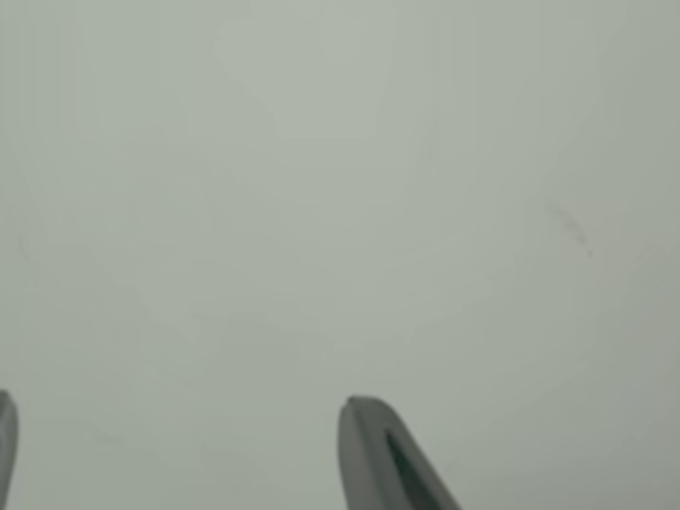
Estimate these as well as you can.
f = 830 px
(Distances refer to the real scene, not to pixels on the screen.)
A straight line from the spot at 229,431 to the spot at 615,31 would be 0.41m long.
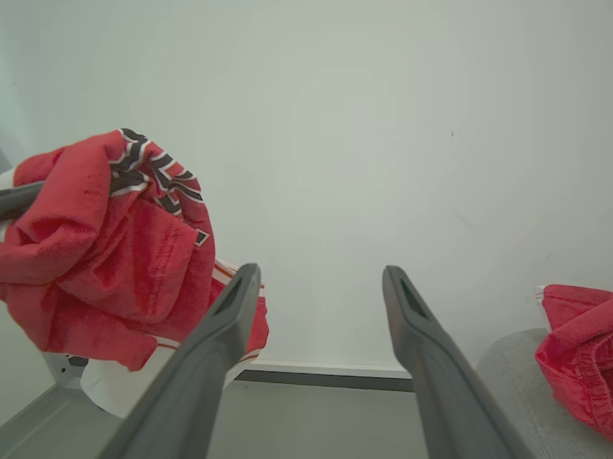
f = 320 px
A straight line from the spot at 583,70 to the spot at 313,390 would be 0.85m long.
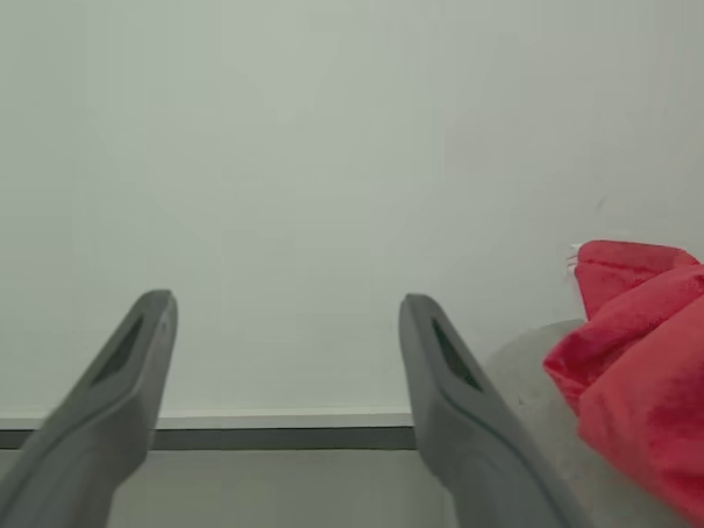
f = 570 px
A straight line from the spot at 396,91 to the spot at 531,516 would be 0.59m long.
